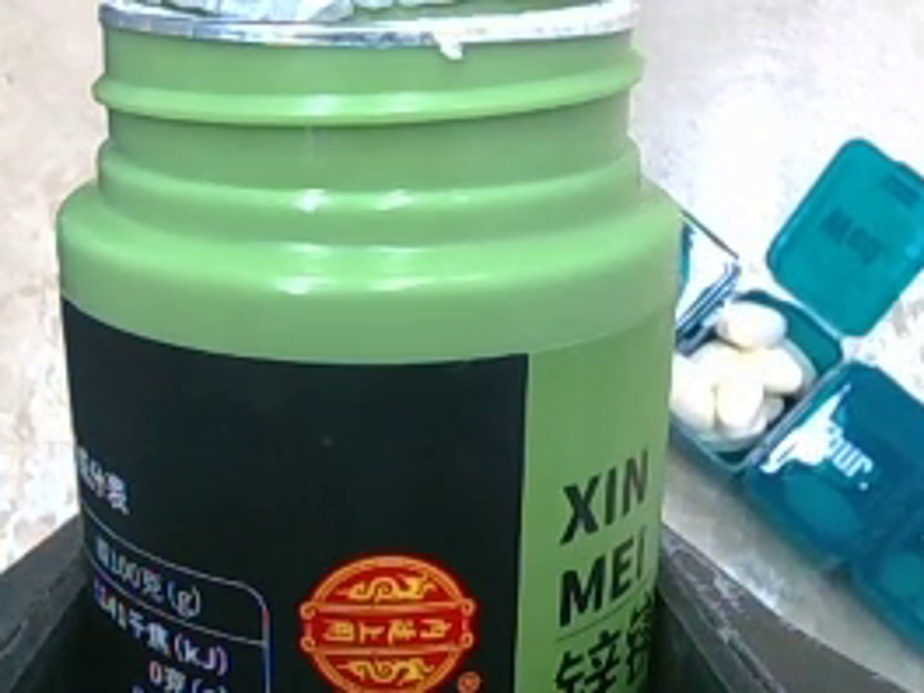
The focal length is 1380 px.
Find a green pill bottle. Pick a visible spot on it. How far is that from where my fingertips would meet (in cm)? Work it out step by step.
Where the fingertips would meet: pixel (375, 544), depth ≈ 14.9 cm
Green pill bottle: pixel (372, 243), depth ≈ 9.1 cm
Forward = object depth - fingertip depth = 9.1 - 14.9 = -5.8 cm
Right of the fingertips ≈ 0.0 cm
Down from the fingertips ≈ -2.7 cm
Straight-line distance = √(forward² + right² + down²) = √((-5.8)² + 0.0² + (-2.7)²) = 6.4 cm
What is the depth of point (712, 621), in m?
0.110
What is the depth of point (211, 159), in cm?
9.2
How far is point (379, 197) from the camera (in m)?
0.090
